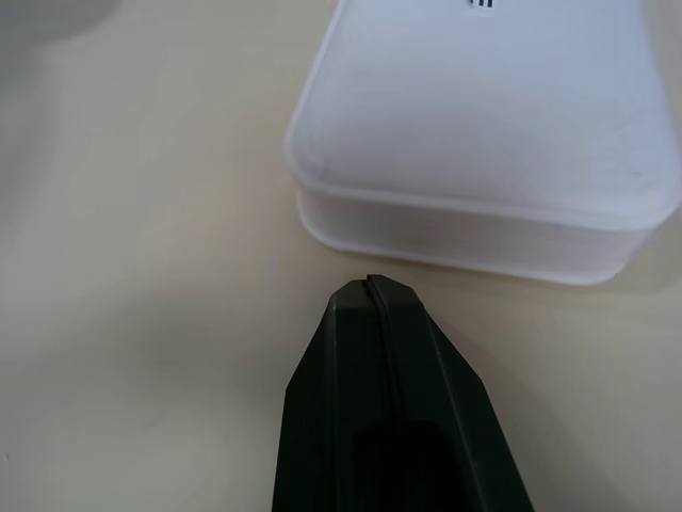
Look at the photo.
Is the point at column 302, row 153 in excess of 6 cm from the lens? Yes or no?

Yes

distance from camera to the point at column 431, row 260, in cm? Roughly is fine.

It's about 10 cm away.

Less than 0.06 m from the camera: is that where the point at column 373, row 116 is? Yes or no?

No

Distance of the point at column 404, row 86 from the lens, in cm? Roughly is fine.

Estimated at 10 cm.

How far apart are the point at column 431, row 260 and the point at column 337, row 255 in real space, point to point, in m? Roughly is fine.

About 0.02 m apart.

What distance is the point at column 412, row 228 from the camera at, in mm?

Depth: 93 mm.

